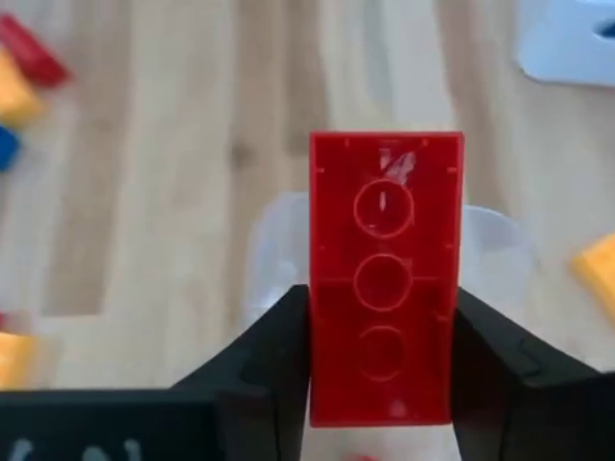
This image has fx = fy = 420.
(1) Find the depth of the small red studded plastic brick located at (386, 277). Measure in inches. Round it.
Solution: 4
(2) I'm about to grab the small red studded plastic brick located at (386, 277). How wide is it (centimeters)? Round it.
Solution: 3
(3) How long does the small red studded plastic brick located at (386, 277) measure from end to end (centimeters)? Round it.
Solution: 7
